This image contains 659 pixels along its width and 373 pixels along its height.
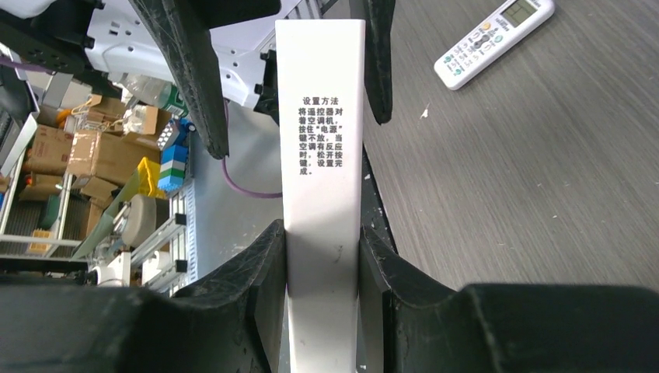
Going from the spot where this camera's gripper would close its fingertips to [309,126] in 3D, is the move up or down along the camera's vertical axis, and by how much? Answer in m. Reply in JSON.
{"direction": "up", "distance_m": 0.038}

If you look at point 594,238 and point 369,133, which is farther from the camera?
point 369,133

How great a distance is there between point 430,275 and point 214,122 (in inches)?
3.78

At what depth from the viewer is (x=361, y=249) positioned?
0.126 metres

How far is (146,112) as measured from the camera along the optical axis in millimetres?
3020

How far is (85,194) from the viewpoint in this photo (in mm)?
2970

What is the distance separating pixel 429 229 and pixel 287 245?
307mm

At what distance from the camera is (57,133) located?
12.049 ft

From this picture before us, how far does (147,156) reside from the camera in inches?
125.53

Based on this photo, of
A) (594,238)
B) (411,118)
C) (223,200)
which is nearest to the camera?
(594,238)

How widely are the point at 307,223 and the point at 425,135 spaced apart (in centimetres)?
34.8

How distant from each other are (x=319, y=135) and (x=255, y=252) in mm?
45

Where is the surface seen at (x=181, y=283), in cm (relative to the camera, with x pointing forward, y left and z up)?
(7.6, 3.4, -2.2)

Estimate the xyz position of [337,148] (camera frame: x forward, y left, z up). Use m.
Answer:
(0.117, -0.002, 0.014)

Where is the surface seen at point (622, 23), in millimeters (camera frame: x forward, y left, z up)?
(322, -281, 158)

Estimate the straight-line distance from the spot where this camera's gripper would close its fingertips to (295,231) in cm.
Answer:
2.5

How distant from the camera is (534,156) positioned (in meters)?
0.347

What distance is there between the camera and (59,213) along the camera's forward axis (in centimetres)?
337.4

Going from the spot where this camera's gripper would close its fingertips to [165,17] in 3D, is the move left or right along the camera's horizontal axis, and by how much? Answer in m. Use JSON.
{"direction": "left", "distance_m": 0.055}

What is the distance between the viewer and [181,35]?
0.118m

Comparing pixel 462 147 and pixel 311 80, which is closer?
pixel 311 80

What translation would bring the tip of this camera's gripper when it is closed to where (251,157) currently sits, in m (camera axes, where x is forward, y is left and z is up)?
(0.542, 0.162, 0.079)

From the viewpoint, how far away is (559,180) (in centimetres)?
32.7

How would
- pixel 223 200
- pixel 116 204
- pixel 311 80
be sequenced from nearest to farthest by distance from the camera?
pixel 311 80, pixel 223 200, pixel 116 204

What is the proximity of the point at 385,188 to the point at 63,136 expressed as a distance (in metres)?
4.465

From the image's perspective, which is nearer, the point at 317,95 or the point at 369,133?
the point at 317,95

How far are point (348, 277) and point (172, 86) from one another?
0.764 metres
